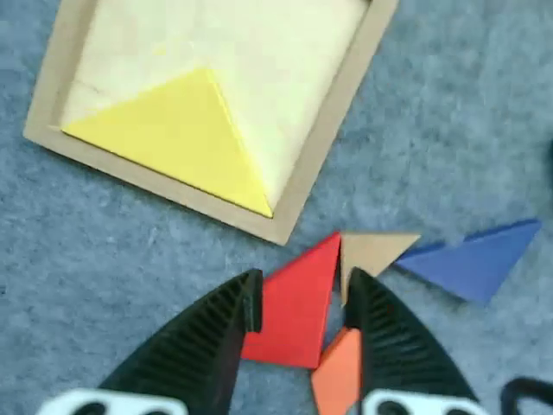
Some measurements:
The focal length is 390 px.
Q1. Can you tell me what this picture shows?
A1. A robot gripper is over colourful flat puzzle pieces on a grey-blue surface, next to a wooden tray holding a yellow triangle.

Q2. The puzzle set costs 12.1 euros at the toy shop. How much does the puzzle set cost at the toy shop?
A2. 12.1 euros

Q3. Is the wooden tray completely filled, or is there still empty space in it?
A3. Partly empty

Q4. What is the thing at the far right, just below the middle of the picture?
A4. A blue triangular piece

Q5. I want to know how far the surface at (503,282) is from the camera. Round it.
A5. ~18 cm

Q6. Answer this for the image: the surface at (87,231) closer to the camera than the surface at (355,60)? Yes or no?
A6. No

